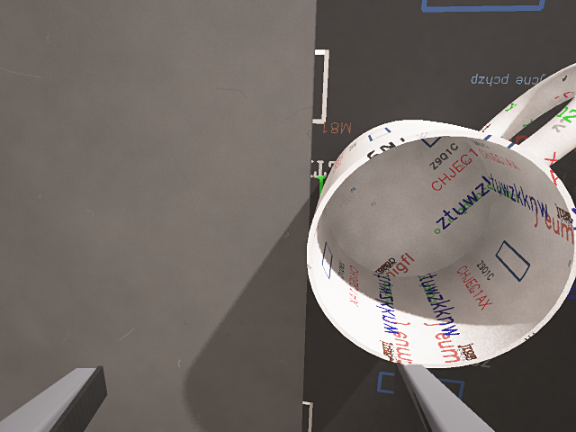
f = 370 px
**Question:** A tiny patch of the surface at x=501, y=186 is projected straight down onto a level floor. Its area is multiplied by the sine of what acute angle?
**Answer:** 3 degrees

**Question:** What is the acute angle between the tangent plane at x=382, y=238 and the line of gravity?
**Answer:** 90 degrees

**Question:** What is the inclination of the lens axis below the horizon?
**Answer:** 70 degrees

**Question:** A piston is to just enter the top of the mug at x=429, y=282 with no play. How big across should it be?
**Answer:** 0.073 metres

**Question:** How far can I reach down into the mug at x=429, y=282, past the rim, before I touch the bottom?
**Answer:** 0.057 metres

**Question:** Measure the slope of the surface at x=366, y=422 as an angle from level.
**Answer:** 0 degrees

